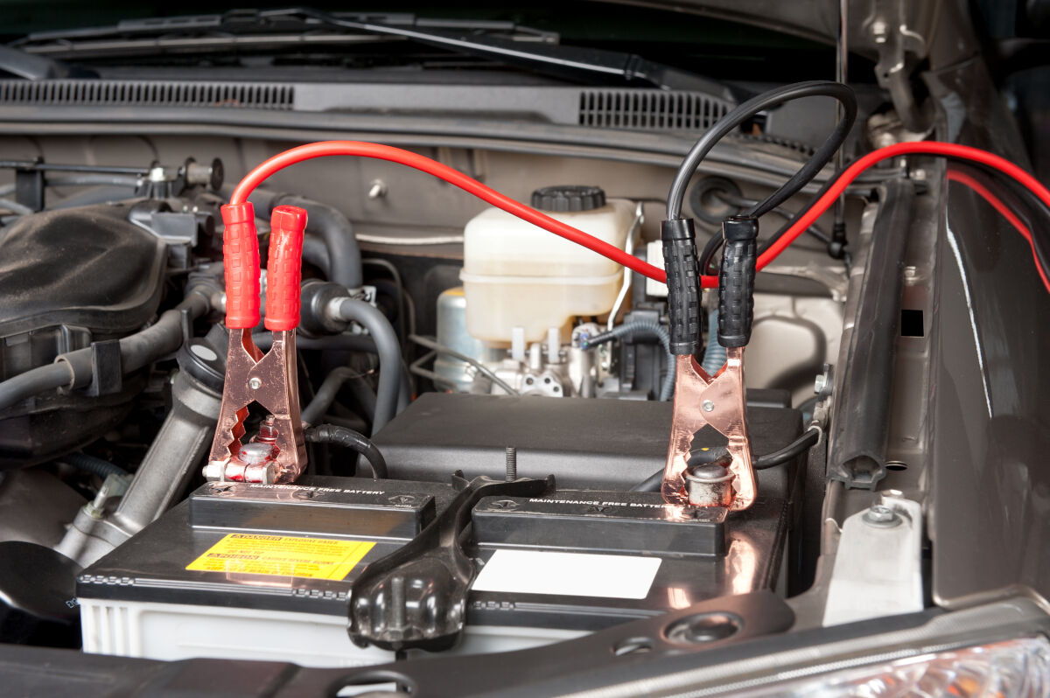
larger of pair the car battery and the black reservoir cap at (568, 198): The car battery
